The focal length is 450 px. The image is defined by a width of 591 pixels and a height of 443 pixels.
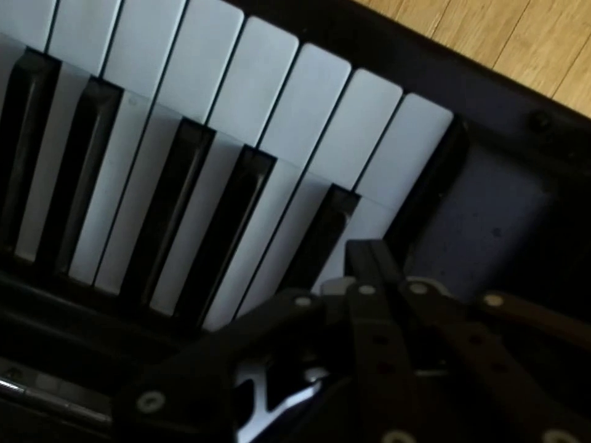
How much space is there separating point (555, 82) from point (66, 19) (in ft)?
3.287

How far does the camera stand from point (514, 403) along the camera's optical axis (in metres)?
0.077

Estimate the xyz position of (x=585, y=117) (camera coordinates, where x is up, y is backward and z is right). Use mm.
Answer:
(48, -212, 133)

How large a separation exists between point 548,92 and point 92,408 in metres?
1.036

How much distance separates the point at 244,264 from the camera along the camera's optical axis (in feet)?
0.722

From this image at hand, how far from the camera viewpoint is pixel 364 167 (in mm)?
201

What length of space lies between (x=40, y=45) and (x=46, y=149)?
0.044 metres

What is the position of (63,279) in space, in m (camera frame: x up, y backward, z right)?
(-0.028, -0.219, -0.115)

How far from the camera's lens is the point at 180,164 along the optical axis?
0.197m

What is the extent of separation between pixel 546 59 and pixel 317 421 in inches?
41.04

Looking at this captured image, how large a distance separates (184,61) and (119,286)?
0.375ft

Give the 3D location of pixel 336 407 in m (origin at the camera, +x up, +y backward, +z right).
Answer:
(-0.035, -0.086, 0.008)

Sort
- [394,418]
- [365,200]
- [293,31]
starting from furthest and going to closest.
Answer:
1. [365,200]
2. [293,31]
3. [394,418]

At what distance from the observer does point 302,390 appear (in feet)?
0.393

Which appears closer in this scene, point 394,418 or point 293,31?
point 394,418

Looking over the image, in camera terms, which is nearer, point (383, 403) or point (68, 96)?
point (383, 403)

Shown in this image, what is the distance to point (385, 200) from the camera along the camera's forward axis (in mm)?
206

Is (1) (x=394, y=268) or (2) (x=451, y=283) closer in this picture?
(1) (x=394, y=268)

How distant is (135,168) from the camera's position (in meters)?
0.202

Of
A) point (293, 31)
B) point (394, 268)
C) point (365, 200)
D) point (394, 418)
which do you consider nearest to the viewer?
point (394, 418)

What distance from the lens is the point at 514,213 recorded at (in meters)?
0.200

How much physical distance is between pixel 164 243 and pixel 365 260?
0.107 meters

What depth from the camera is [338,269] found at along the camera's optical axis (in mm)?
218
